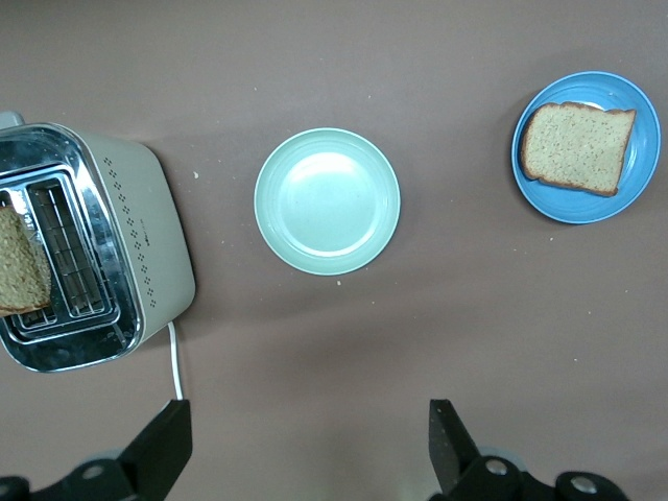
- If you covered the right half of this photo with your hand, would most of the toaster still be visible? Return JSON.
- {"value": "yes"}
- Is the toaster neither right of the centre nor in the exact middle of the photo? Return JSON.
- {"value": "yes"}
